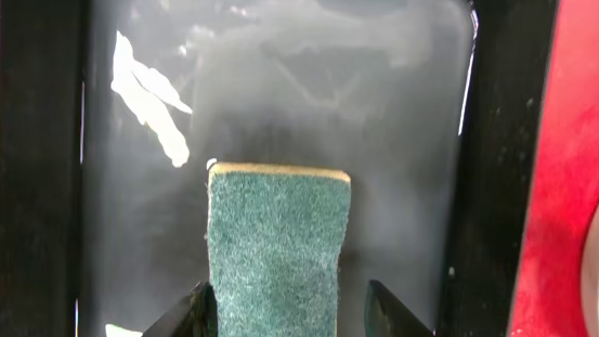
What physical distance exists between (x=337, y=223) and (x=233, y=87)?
0.07m

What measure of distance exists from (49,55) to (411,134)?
153 millimetres

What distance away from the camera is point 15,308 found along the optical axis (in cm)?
13.1

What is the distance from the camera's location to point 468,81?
0.16 m

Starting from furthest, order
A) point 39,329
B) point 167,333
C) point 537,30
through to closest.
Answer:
point 39,329
point 537,30
point 167,333

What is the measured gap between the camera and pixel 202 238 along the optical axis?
0.16 meters

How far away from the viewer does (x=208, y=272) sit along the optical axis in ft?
0.53

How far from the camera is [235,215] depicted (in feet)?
0.43

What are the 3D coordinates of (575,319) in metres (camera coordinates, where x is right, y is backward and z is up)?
(0.131, -0.166, -0.071)

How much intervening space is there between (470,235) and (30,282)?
0.593 ft

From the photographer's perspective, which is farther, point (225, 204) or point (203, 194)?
point (203, 194)

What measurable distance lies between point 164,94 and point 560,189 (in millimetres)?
185

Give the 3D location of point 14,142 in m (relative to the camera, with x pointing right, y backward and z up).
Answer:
(-0.105, -0.126, 0.010)

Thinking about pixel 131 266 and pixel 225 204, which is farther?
pixel 131 266

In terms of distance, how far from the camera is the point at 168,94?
0.512ft

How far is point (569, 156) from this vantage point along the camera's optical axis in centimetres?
16.1

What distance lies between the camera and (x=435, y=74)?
157mm

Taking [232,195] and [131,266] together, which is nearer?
[232,195]

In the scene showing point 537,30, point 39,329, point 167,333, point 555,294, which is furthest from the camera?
point 555,294

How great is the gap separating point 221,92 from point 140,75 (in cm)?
3.7

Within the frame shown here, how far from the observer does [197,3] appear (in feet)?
0.50

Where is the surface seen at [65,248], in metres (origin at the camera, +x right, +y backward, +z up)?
(-0.106, -0.155, -0.036)
